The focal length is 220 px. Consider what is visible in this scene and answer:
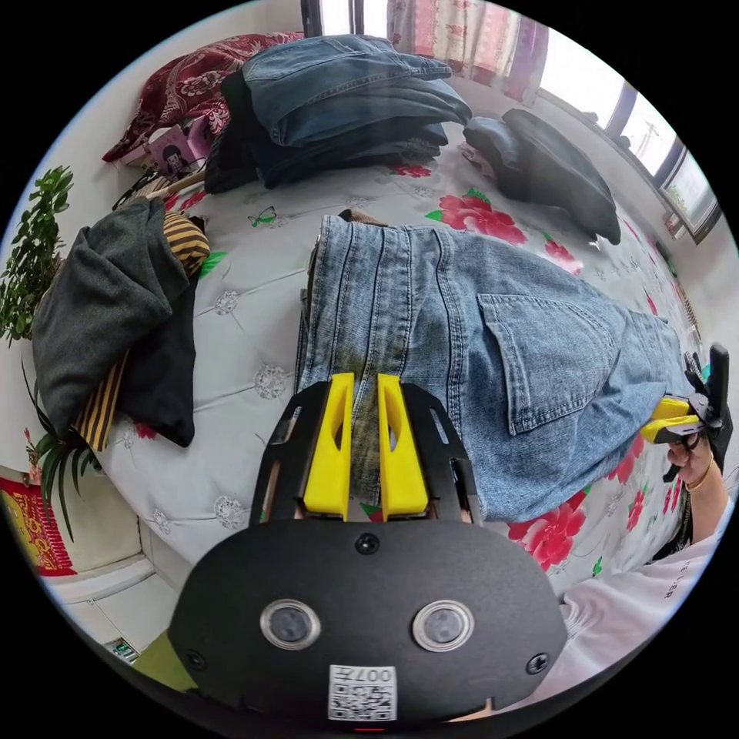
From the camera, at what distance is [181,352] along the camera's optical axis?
0.192 m

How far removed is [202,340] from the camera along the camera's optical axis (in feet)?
0.709

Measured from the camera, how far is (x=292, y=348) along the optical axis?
0.703 feet

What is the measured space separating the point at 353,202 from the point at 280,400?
1.040ft

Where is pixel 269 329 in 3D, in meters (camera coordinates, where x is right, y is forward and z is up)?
(-0.114, 0.220, 0.050)

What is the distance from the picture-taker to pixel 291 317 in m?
0.223

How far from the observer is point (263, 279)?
0.238m

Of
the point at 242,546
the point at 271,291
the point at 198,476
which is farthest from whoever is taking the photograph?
the point at 271,291

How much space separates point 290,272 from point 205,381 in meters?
0.164

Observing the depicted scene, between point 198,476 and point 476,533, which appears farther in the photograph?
point 198,476

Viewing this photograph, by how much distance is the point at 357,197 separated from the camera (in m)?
0.285

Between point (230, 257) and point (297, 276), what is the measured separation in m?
0.130

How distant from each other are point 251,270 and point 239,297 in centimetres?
4.3

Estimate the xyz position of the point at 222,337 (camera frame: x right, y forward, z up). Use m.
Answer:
(-0.177, 0.217, 0.044)

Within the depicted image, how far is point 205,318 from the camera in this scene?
224mm

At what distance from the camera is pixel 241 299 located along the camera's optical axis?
9.06 inches

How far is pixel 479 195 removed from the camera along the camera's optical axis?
1.001 ft

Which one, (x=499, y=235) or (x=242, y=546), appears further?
(x=499, y=235)

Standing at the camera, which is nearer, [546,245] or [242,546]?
[242,546]

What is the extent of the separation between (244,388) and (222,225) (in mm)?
318

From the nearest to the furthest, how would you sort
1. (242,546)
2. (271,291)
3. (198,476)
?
(242,546), (198,476), (271,291)

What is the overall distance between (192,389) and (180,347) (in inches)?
2.13

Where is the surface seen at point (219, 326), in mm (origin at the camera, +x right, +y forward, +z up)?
(-188, 221, 60)
